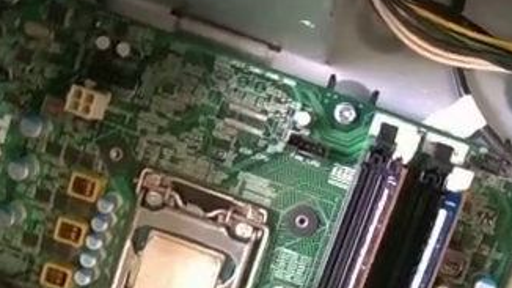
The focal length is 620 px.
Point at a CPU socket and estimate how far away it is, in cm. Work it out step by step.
Position in the image: (195, 244)
Edges: (122, 254), (250, 287)
Size in pixels = sqrt((250 - 122)**2 + (287 - 254)**2) = 132 px
True size ~ 5.0 cm
Distance from the camera = focal length * true size / size in pixels = 620 * 5.0 / 132 = 23.5 cm
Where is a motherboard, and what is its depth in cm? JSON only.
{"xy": [129, 227], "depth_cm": 23.4}
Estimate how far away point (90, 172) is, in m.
0.234
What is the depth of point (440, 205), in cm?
21.6
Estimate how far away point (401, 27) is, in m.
0.218
